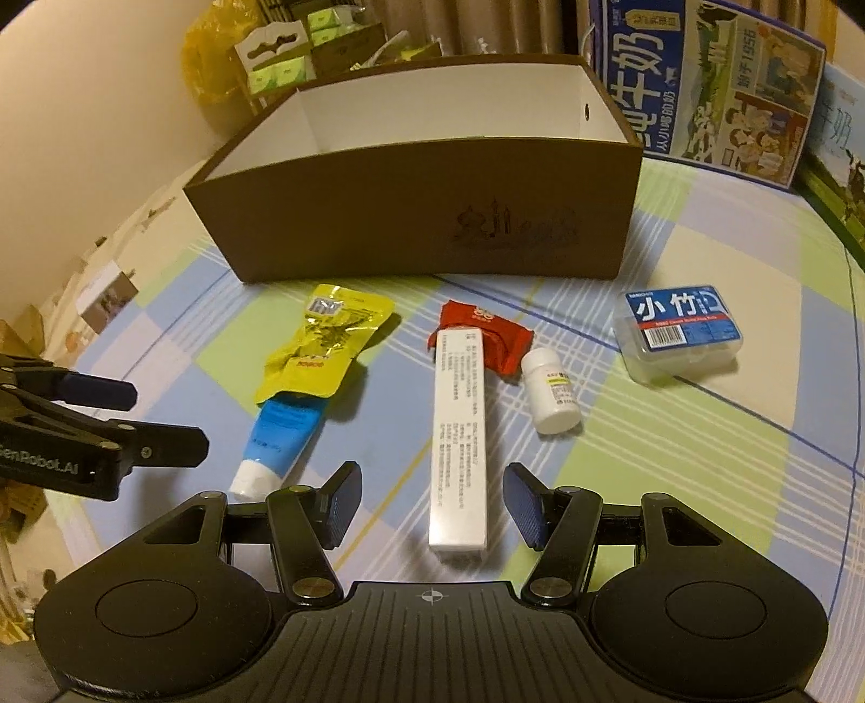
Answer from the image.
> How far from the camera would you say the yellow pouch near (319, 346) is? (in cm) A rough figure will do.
27 cm
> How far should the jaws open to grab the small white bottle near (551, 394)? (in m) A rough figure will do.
0.03 m
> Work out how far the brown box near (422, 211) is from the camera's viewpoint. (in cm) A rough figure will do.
27 cm
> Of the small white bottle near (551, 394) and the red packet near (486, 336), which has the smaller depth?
The small white bottle
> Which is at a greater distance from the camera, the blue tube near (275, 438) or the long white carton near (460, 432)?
The blue tube
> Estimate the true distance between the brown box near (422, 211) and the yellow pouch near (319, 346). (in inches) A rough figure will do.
5 in
